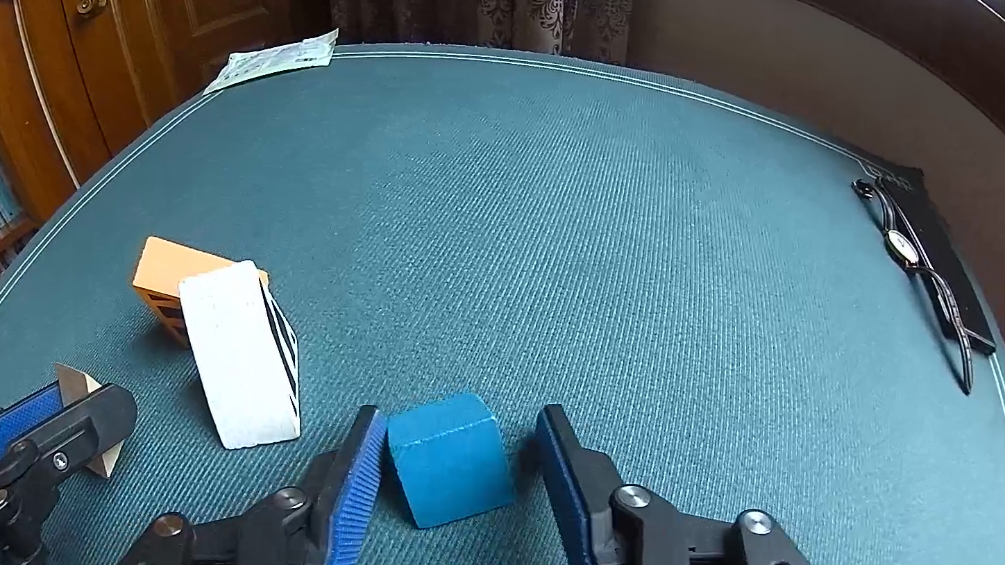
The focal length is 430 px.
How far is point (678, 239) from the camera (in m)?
0.181
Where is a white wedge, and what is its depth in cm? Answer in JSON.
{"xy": [239, 355], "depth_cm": 12.2}
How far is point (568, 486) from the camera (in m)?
0.082
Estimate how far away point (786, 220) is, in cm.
19.0
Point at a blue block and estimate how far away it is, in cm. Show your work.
Position in the image: (450, 458)
Opposite edges: (396, 477), (504, 442)
Span in the image = √((504 - 396)² + (477 - 442)²) = 114 px
Real span ≈ 3.0 cm
Depth = focal length · real span / span in the image = 430 · 3.0 / 114 = 11.3 cm
